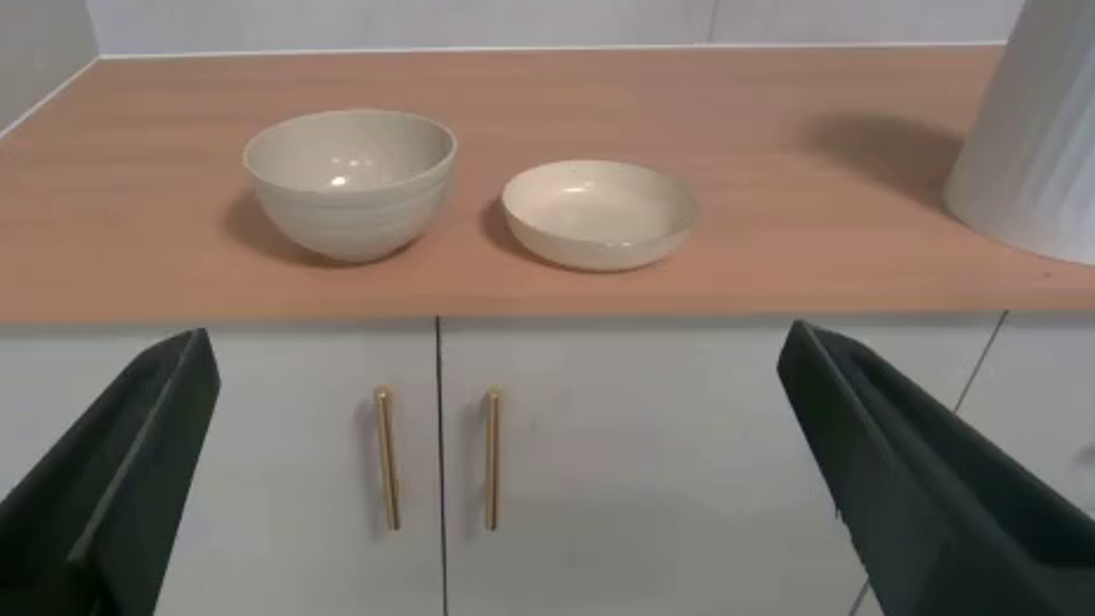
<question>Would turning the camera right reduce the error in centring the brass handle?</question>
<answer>no</answer>
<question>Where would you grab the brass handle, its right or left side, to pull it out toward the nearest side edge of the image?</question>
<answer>left</answer>
